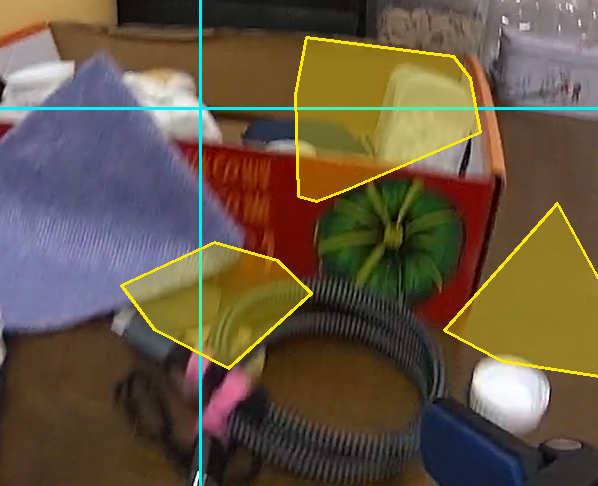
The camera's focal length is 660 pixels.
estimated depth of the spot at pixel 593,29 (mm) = 616
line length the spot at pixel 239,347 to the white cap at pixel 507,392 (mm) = 99
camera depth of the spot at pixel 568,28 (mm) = 621
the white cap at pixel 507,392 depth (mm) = 229
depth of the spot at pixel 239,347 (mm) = 234
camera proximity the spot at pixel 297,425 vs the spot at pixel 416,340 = spot at pixel 297,425
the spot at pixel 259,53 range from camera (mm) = 461
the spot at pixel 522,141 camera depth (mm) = 502
